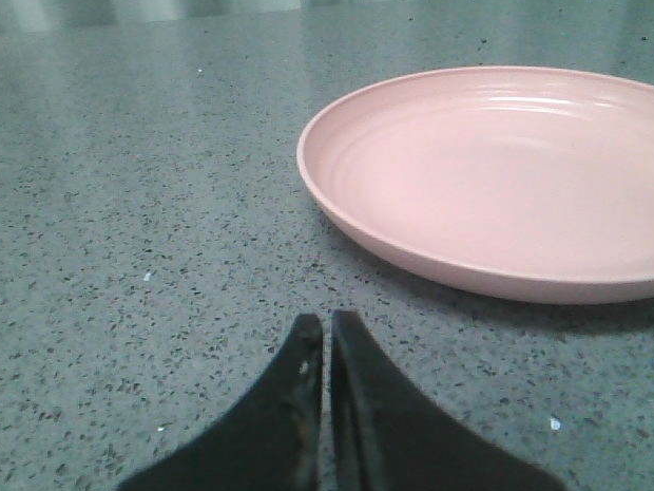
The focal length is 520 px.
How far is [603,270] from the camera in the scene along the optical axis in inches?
7.90

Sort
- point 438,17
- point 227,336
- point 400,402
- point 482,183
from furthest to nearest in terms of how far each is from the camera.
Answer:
1. point 438,17
2. point 482,183
3. point 227,336
4. point 400,402

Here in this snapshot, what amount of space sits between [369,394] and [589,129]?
26.4 cm

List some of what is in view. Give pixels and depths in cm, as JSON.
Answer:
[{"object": "pink plate", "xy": [502, 180], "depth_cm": 26.0}]

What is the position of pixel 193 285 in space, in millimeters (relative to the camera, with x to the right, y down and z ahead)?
(-54, 16, 213)

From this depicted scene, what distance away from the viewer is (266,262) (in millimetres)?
222

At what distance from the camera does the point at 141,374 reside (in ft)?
0.578

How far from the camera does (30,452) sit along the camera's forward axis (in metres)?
0.155

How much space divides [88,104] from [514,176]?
312 millimetres

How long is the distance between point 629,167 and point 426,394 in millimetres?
173

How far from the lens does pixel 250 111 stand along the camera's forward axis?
1.197ft

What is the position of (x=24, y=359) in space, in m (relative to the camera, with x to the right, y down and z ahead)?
(-0.106, 0.040, 0.184)

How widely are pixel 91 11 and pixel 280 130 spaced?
415 millimetres

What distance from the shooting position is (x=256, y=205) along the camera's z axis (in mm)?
261

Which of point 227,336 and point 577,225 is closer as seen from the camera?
point 227,336

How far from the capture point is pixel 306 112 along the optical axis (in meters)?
0.359

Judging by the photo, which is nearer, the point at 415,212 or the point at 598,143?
the point at 415,212

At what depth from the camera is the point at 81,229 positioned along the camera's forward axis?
0.820 feet
